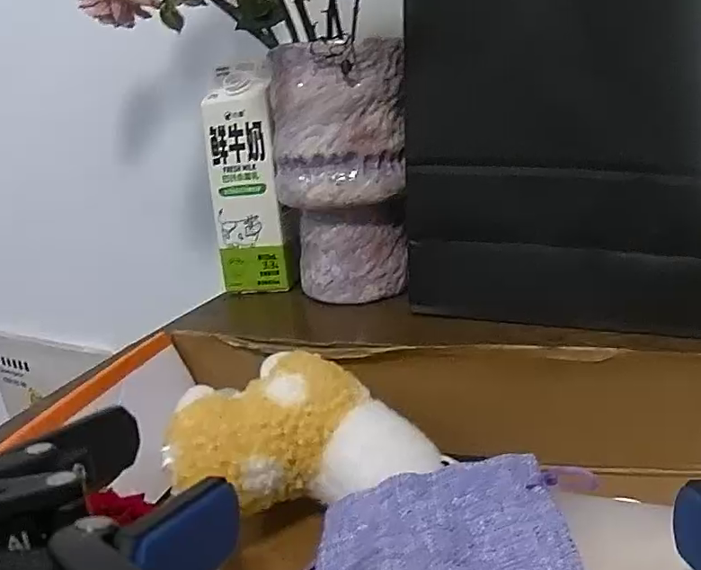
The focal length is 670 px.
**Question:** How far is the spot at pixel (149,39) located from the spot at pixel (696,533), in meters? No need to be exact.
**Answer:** Approximately 0.85 m.

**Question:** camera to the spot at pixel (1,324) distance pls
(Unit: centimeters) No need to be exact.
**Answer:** Approximately 119 cm.

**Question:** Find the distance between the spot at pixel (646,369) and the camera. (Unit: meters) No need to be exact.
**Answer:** Approximately 0.30 m.

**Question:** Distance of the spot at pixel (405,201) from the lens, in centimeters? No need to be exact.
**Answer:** Approximately 57 cm.

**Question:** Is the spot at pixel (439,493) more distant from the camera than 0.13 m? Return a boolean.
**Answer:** True

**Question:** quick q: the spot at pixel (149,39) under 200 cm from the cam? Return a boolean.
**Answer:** True

